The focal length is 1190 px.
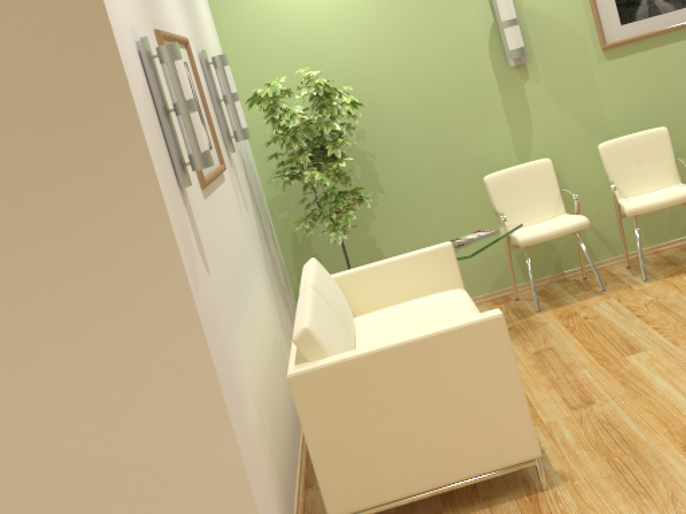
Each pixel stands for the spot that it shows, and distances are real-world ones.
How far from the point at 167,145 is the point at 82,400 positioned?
3.23 ft

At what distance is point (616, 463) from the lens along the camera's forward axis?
4773 mm

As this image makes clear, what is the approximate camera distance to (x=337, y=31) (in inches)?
317

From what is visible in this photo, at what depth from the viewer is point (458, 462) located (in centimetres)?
469

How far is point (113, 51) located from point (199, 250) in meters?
0.89

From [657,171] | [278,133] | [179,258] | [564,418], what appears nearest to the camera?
[179,258]

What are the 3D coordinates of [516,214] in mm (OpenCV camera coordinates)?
(1175, -291, 8011)

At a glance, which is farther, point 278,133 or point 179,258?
point 278,133

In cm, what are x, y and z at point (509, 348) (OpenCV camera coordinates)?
(65, 36, 463)

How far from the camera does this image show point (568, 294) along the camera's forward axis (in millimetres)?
7834

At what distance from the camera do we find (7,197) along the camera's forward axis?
410 centimetres

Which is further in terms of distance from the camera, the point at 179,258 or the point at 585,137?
the point at 585,137

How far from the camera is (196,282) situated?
4308mm

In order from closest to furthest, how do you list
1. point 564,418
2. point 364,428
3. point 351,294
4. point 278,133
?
point 364,428 < point 564,418 < point 351,294 < point 278,133

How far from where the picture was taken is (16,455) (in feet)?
13.9

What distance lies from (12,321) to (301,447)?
2262 mm

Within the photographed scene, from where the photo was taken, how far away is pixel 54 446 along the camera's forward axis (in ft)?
13.9

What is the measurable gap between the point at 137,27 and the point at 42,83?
0.66 m

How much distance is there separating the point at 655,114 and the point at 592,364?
8.77ft

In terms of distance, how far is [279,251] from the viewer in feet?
26.9

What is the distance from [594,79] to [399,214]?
5.40 ft

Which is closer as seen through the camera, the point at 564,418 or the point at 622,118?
the point at 564,418

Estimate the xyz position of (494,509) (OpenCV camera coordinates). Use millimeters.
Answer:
(598, 990, 4700)
